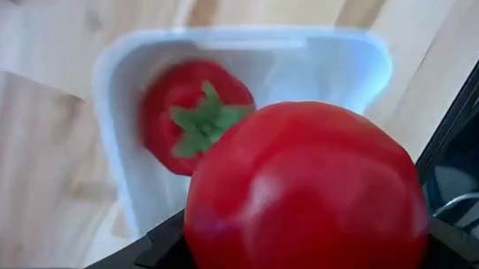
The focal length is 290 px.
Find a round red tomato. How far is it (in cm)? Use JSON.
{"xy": [304, 209], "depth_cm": 6.5}
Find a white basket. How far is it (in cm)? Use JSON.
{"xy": [368, 67], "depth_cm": 22.5}
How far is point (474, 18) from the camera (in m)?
0.23
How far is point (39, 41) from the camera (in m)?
0.17
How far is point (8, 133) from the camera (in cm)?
18.7
